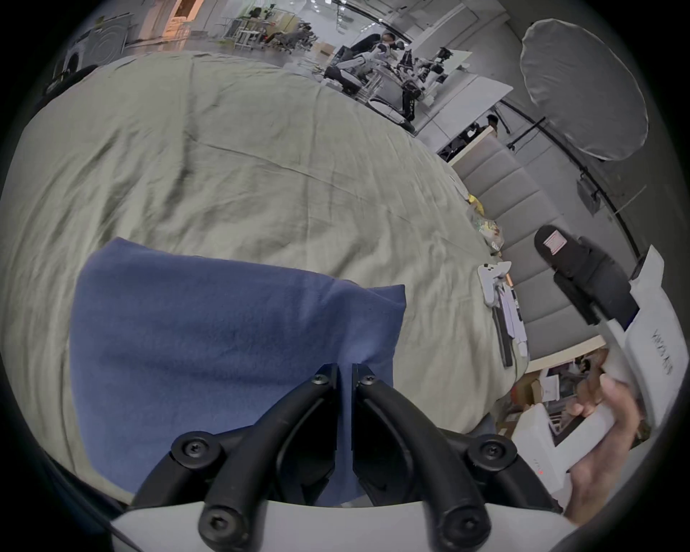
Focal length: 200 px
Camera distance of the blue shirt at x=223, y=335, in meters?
About 0.117 m.
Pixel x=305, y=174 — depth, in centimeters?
It's roughly 25.6 cm from the lens.
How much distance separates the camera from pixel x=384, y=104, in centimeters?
About 192.2 cm.
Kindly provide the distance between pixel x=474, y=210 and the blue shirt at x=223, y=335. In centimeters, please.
It's about 94.7 cm.
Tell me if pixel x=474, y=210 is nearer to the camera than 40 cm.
No.
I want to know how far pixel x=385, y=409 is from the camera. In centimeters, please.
About 6.7 cm.
